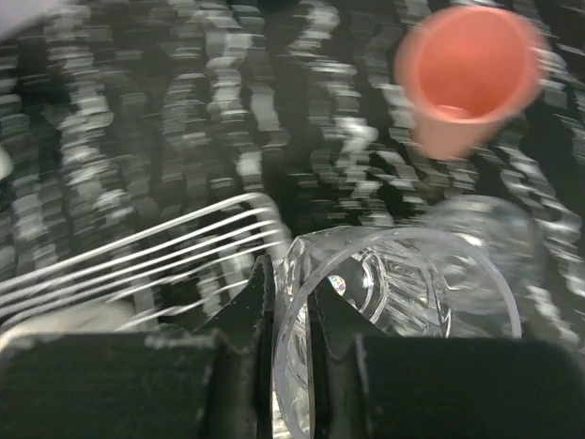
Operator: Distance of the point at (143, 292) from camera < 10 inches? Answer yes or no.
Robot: no
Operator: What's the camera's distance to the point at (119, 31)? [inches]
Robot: 19.7
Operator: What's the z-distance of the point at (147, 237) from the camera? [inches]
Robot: 17.3
